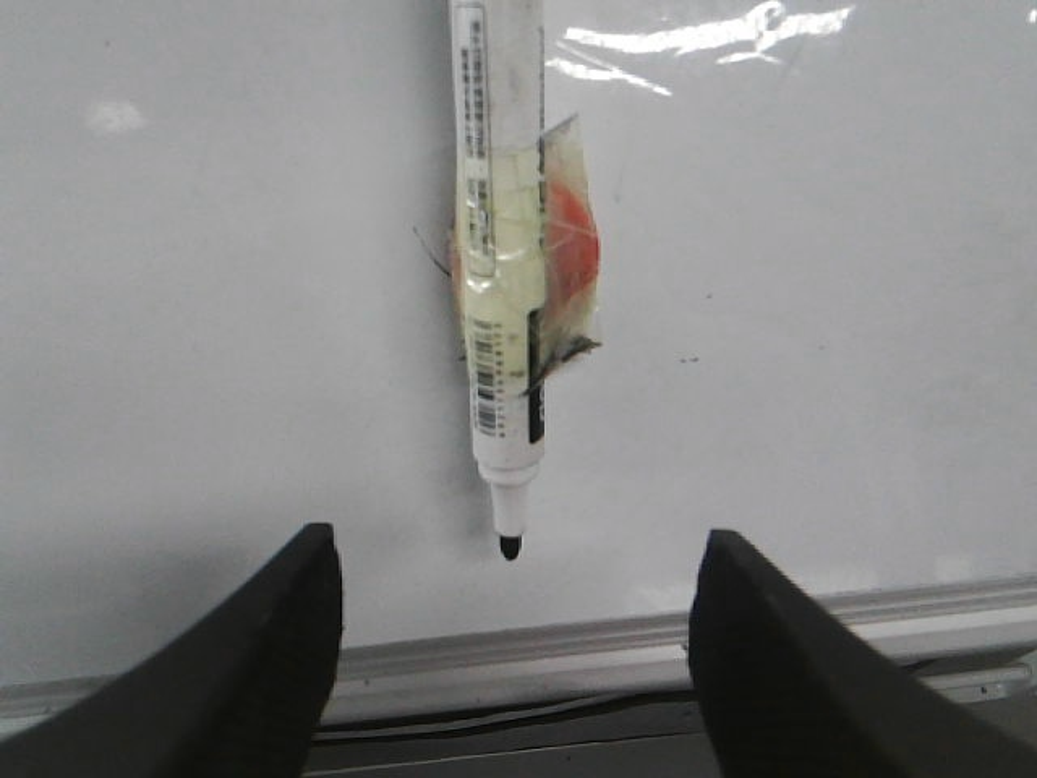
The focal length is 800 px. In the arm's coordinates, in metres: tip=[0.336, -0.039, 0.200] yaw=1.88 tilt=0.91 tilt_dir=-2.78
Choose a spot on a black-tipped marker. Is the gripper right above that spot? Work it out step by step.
Black-tipped marker: pixel (509, 543)
Where the gripper would land: (530, 698)
Offset right in the picture ≈ -0.004 m
Offset up in the picture ≈ 0.021 m
Picture right, in the arm's axes = (cos(yaw), sin(yaw)) = (cos(1.88), sin(1.88)) = (-0.304, 0.953)
Picture up, in the arm's axes = (-sin(yaw), cos(yaw)) = (-0.953, -0.304)
Move = offset right × picture right + offset up × picture up = -0.004 × (-0.304, 0.953) + 0.021 × (-0.953, -0.304) = (-0.019, -0.010) m
New position = tip + move = (0.336, -0.039) + (-0.019, -0.010) = (0.317, -0.049) m
Length of the move = √((-0.019)² + (-0.010)²) = 0.021 m
Lined up (within 0.02 m)? 0.021 ≥ 0.02, so no
